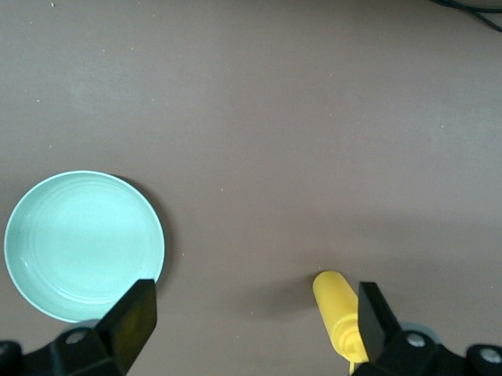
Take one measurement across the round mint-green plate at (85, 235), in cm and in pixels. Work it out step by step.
Physical size: about 19.6 cm
Edges: (16, 287), (145, 199)
Size in pixels = sqrt((145 - 16)^2 + (287 - 199)^2) = 156 px
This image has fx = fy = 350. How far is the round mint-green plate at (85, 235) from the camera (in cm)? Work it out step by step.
Distance = focal length * physical size / size in pixels = 350 * 19.6 / 156 = 44.0 cm
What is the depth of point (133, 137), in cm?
45.9
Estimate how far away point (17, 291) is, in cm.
46.1
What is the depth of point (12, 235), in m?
0.434
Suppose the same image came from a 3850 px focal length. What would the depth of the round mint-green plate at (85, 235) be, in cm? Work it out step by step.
Distance = focal length * physical size / size in pixels = 3850 * 19.6 / 156 = 483.7 cm
